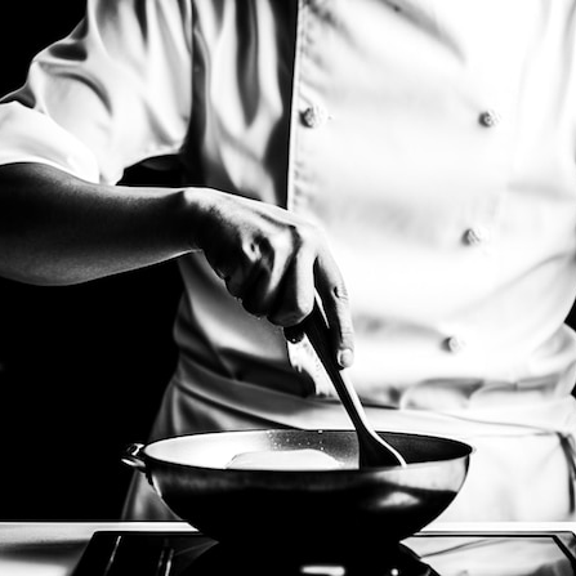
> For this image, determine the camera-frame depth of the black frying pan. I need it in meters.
about 1.4 meters
